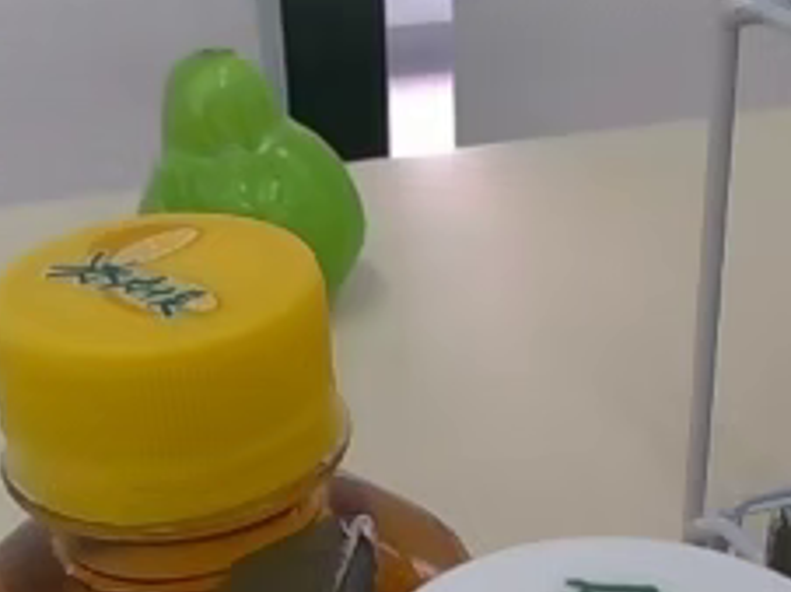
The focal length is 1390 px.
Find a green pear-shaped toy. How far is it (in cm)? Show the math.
Location: (232, 152)
Edges: (163, 121), (362, 207)
Size in the image = √((362 − 163)² + (207 − 121)²) = 217 px
Physical size ≈ 6.9 cm
Depth = focal length × physical size ÷ size in the image = 1390 × 6.9 ÷ 217 = 44.2 cm
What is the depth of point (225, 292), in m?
0.114
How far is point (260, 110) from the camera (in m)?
0.438
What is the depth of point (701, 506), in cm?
30.2
